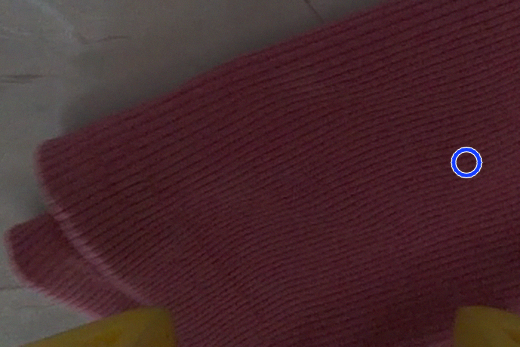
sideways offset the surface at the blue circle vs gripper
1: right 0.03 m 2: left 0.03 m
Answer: 1
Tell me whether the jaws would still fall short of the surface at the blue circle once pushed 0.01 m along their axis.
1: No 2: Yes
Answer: 2
